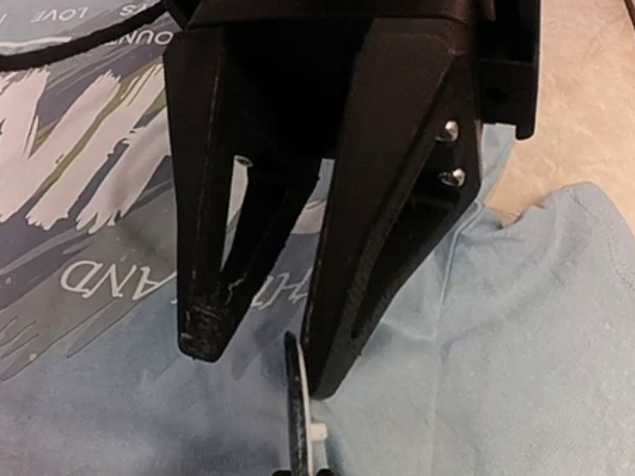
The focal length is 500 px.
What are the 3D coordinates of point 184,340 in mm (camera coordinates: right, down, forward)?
(-29, 23, 106)

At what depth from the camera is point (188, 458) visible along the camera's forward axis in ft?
0.499

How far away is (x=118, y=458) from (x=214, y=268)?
3.71 inches

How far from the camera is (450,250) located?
19.0cm

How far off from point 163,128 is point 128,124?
0.019 metres

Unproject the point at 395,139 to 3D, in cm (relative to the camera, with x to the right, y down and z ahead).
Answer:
(1.4, -1.8, 9.0)

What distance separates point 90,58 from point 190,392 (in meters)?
0.203

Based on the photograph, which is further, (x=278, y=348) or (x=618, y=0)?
(x=618, y=0)

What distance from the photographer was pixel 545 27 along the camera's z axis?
0.969 ft

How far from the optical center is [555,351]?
0.176 metres

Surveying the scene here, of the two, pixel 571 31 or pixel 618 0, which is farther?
pixel 618 0

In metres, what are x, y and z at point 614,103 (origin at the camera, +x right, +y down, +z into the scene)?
(0.184, -0.083, 0.261)

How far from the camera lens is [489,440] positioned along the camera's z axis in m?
0.159

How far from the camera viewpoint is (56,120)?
0.754 feet

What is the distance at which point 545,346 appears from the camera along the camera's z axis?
6.98 inches

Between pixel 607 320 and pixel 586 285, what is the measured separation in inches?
0.70

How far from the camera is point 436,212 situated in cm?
12.4

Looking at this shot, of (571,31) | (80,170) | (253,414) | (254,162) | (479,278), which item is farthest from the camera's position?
(571,31)

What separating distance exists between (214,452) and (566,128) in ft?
0.768

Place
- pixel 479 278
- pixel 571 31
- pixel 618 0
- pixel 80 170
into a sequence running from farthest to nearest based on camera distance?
pixel 618 0 → pixel 571 31 → pixel 80 170 → pixel 479 278

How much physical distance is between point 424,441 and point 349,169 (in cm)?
11.0

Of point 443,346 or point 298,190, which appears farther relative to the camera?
point 443,346

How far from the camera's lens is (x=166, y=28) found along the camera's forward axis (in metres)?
0.267
